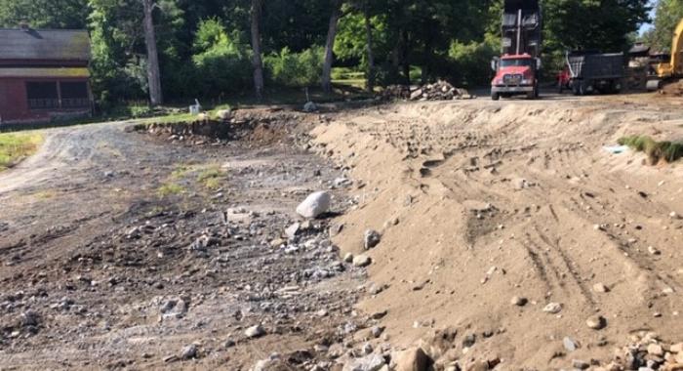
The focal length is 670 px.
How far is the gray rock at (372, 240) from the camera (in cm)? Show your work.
Opposite edges: (369, 229), (369, 248)
True size ≈ 31.3 cm
Size in the image = 248 − 229 = 19 px
Distance from the camera = focal length × true size ÷ size in the image = 670 × 31.3 ÷ 19 = 1103.7 cm
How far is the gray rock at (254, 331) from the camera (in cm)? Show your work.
Opposite edges: (244, 335), (263, 328)
True size ≈ 24.4 cm
Size in the image = √((263 − 244)² + (335 − 328)²) = 20 px
Distance from the camera = focal length × true size ÷ size in the image = 670 × 24.4 ÷ 20 = 817.4 cm
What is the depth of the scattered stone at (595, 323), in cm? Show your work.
Opposite edges: (585, 322), (606, 322)
True size ≈ 20.1 cm
Size in the image = 606 − 585 = 21 px
Distance from the camera = focal length × true size ÷ size in the image = 670 × 20.1 ÷ 21 = 641.3 cm
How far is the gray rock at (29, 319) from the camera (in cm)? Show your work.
Opposite edges: (20, 319), (40, 319)
True size ≈ 25.9 cm
Size in the image = 40 − 20 = 20 px
Distance from the camera = focal length × true size ÷ size in the image = 670 × 25.9 ÷ 20 = 867.6 cm
